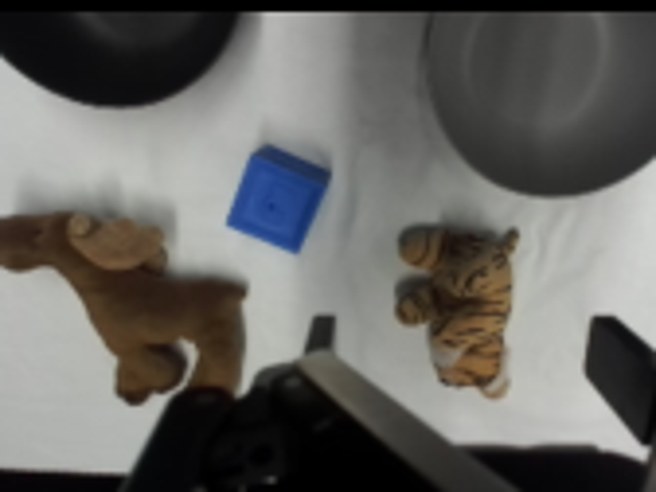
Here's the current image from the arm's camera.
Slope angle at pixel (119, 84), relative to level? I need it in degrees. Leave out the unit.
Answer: 66
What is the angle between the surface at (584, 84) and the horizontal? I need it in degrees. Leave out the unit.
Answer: 4
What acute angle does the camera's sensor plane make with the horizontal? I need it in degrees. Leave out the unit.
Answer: 18
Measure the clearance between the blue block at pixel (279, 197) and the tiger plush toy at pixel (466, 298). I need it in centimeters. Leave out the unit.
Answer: 7.5
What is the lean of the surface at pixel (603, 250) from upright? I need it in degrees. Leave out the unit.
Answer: 90
